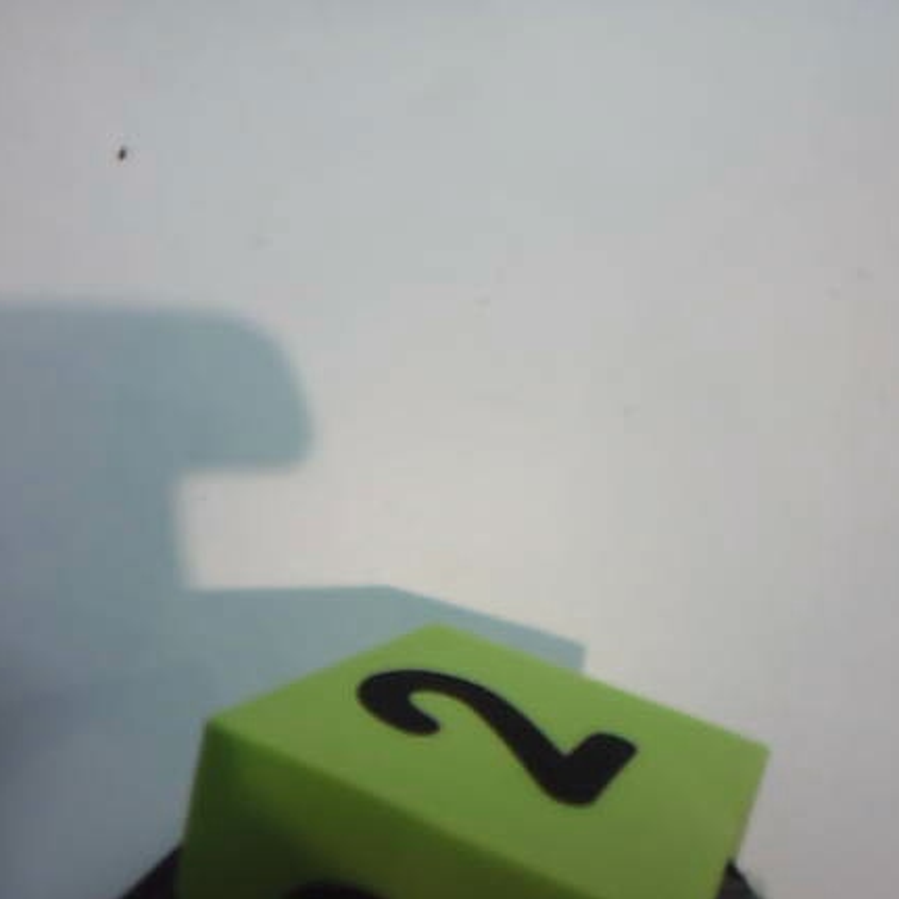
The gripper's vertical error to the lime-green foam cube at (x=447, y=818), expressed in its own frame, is 18 mm up.
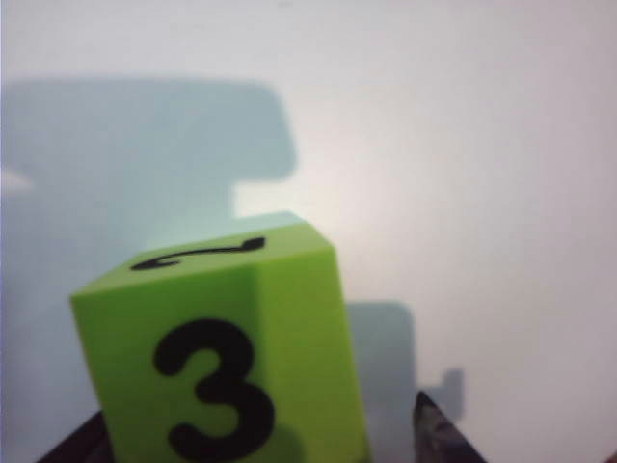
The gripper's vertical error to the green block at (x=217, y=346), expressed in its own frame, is 22 mm up.
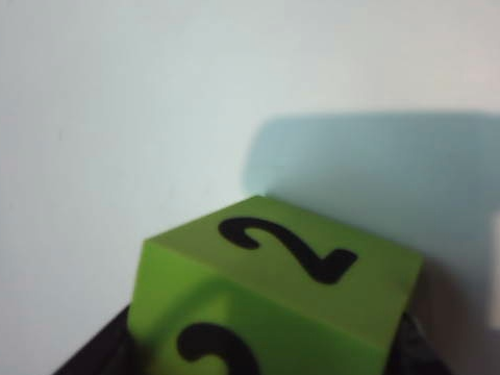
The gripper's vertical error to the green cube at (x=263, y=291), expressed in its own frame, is 18 mm up.
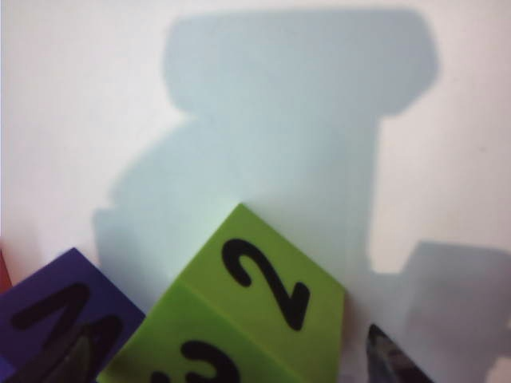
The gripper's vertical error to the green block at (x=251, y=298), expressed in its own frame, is 9 mm up.
